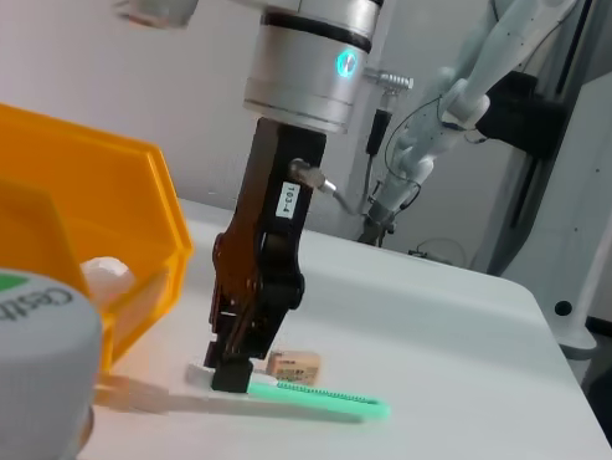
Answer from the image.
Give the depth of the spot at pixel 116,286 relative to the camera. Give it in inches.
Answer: 17.7 inches
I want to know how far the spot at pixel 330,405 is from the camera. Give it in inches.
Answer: 17.3 inches
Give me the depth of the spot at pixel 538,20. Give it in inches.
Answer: 70.6 inches
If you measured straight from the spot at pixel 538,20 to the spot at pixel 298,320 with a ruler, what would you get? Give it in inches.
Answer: 56.9 inches
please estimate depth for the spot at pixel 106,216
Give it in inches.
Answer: 19.3 inches
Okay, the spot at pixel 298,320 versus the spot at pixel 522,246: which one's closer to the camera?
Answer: the spot at pixel 298,320
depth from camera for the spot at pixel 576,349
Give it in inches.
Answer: 80.5 inches
